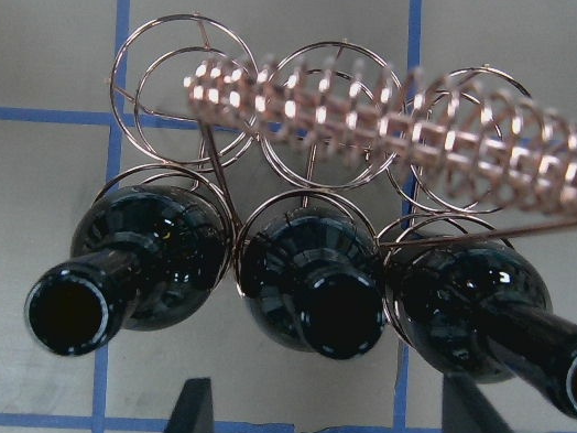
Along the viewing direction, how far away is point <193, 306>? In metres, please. 0.244 metres.
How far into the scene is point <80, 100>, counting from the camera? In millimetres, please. 401 millimetres.
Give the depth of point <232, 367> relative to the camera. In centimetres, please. 40.5 centimetres.
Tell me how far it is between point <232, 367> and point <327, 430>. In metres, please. 0.091 metres.
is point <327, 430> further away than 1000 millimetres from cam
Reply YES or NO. NO.
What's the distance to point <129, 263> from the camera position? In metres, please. 0.178 metres.
